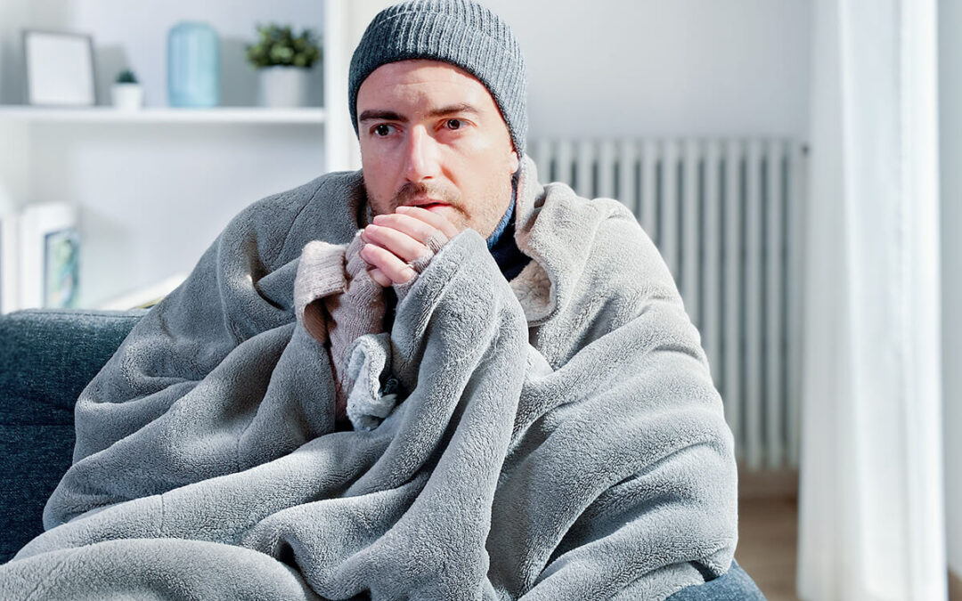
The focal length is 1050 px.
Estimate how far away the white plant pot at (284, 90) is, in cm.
273.0
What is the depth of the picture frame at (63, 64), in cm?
275.6
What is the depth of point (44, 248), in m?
2.670
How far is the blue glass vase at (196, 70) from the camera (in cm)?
269.9
